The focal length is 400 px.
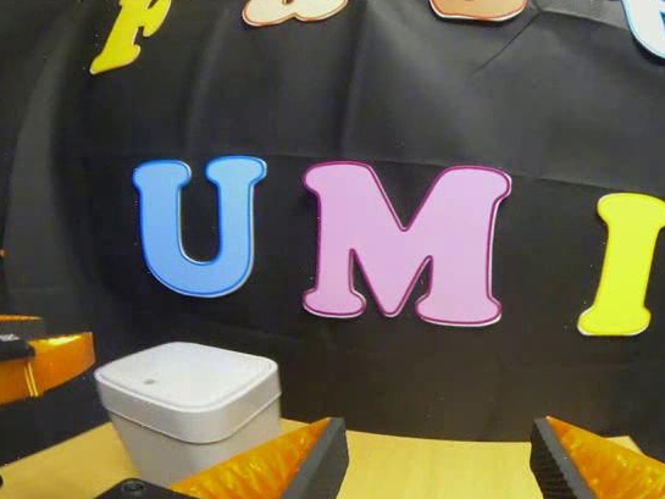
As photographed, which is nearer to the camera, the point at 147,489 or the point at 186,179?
the point at 147,489

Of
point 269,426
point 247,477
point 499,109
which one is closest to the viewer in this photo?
point 247,477

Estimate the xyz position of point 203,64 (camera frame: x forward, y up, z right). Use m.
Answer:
(0.707, 0.430, -0.297)

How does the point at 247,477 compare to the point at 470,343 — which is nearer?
the point at 247,477

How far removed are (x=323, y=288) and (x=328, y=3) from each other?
66.2cm

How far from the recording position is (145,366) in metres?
0.471

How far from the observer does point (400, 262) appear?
26.46 inches

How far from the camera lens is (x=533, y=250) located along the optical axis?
24.11 inches

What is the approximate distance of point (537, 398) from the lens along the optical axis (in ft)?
2.133

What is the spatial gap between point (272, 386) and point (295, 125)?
509mm

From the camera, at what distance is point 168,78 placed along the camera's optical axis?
72.0cm

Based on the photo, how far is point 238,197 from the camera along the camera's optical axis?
734mm

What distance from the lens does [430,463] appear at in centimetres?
64.3

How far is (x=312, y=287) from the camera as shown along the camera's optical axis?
28.53 inches

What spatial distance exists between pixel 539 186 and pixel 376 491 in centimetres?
68.1

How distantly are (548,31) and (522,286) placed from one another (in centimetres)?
57.6

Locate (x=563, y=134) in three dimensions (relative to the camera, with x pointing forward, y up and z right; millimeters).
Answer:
(577, 240, 398)

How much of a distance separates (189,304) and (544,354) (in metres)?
0.736

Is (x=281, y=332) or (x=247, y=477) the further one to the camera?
(x=281, y=332)

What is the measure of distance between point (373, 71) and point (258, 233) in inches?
15.97

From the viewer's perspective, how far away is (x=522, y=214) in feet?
1.998

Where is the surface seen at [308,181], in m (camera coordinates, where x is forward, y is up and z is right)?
(0.696, 0.139, -0.047)

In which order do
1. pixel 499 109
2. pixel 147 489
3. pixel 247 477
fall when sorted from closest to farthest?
pixel 147 489
pixel 247 477
pixel 499 109
